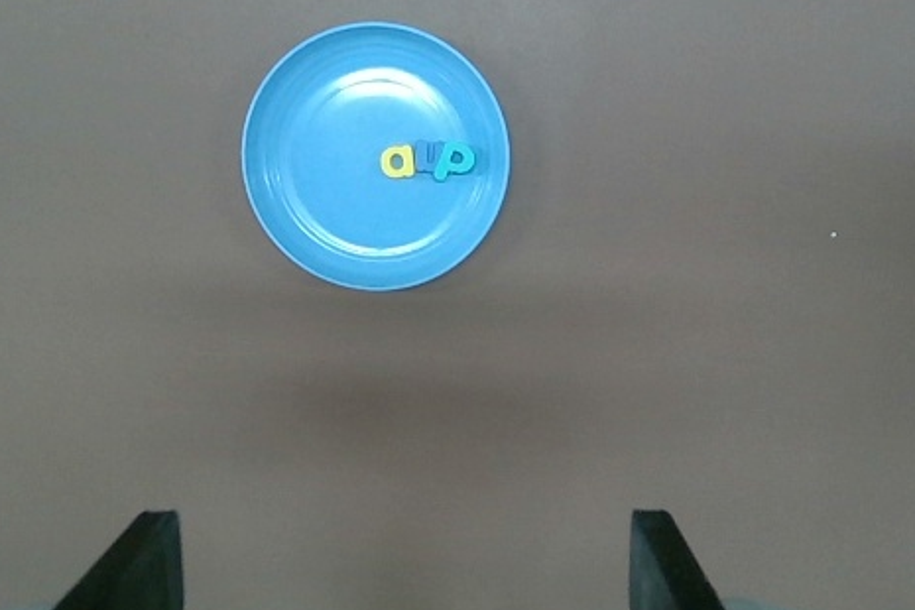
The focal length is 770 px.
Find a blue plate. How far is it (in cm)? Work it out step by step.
Pixel: (374, 140)
Edges: (245, 130), (506, 182)
Span in pixels = √((506 - 245)² + (182 - 130)²) = 266 px
Real span ≈ 19.6 cm
Depth = focal length · real span / span in pixels = 770 · 19.6 / 266 = 56.7 cm
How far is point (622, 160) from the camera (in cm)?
59.2
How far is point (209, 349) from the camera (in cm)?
60.7
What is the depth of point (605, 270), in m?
0.60
